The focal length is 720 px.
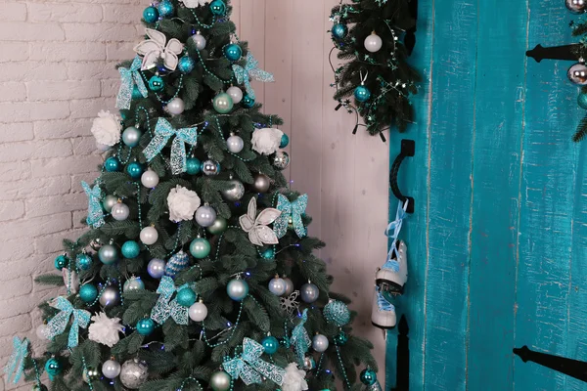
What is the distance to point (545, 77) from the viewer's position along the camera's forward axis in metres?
2.08

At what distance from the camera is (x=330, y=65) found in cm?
272

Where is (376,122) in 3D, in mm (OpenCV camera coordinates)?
(282, -248, 2469)

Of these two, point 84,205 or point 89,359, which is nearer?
point 89,359

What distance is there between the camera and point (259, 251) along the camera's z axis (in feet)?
7.20

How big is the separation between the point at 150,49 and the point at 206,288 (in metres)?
0.71

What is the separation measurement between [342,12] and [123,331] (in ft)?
3.98

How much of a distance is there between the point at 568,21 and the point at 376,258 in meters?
1.07

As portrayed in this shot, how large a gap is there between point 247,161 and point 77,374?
2.63ft

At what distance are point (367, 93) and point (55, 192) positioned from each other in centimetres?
119

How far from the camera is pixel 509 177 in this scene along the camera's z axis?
221 cm

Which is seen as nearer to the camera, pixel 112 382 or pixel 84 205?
pixel 112 382

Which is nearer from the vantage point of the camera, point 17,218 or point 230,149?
point 230,149

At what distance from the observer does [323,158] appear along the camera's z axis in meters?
2.79

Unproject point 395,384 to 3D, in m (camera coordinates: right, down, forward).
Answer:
(0.37, 0.69, 2.65)

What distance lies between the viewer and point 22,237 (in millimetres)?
2576

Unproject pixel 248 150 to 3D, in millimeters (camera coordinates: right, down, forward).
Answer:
(-135, -135, 2148)

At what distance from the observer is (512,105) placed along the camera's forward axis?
218 centimetres

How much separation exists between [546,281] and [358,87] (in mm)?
836

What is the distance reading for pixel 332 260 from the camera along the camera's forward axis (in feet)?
9.25

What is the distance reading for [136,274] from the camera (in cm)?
226
